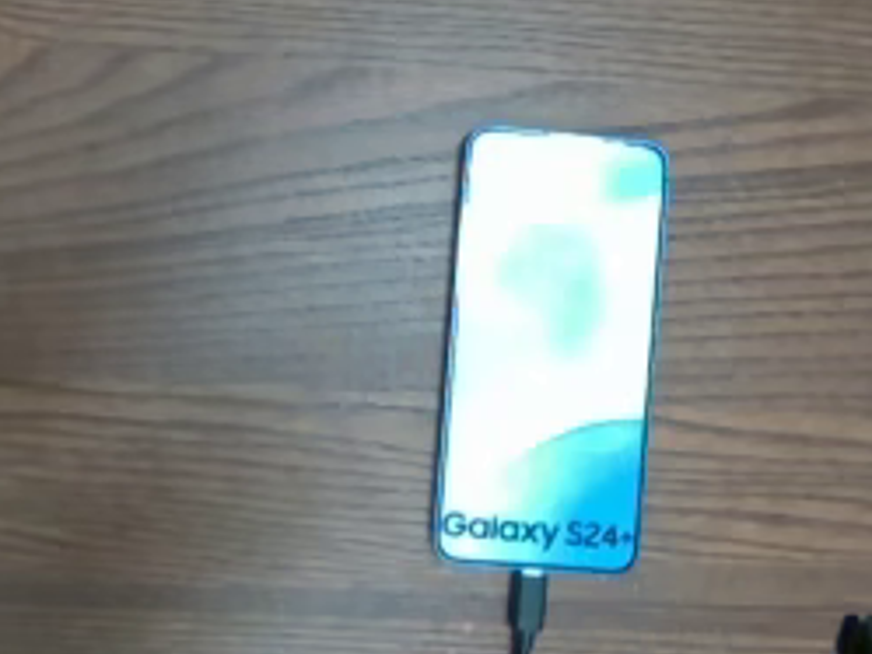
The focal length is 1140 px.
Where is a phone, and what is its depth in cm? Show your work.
Pixel: (558, 211)
Opposite edges: (533, 569), (569, 134)
Size in pixels = √((569 - 533)² + (569 - 134)²) = 436 px
Real size ≈ 15.8 cm
Depth = focal length · real size / size in pixels = 1140 · 15.8 / 436 = 41.3 cm
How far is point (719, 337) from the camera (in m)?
0.425
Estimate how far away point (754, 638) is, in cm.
42.3
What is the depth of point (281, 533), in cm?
41.1
